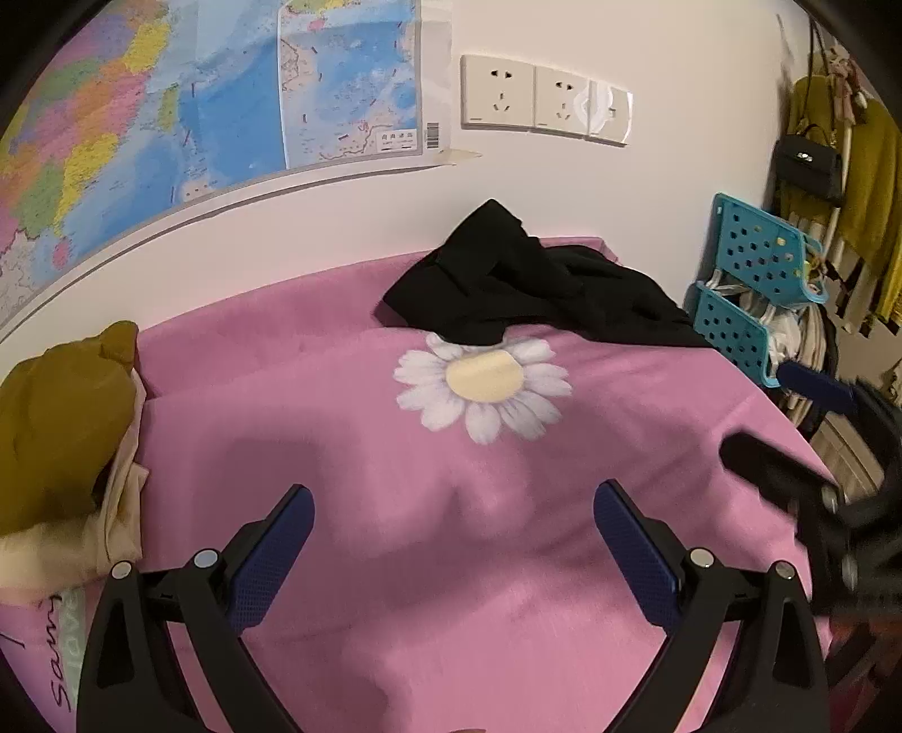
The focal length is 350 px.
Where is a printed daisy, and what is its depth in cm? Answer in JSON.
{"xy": [485, 389], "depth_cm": 24.5}
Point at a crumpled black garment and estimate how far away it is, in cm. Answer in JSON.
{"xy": [542, 294], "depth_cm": 28.4}
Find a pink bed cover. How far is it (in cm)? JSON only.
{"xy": [316, 429], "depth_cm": 21.8}
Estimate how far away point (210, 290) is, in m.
0.23
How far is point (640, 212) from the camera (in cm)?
37.0
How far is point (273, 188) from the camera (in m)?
0.21
